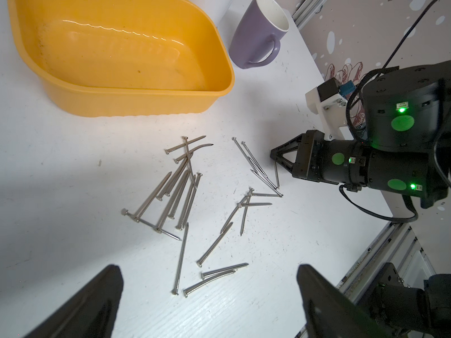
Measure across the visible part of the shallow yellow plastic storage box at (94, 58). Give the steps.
Real span ~ 24.0 cm
Edge pixels: (22, 58), (228, 58)
Span in the image = 228 - 22 = 206 px
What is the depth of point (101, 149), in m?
0.225
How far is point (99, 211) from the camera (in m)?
0.203
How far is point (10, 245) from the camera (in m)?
0.164
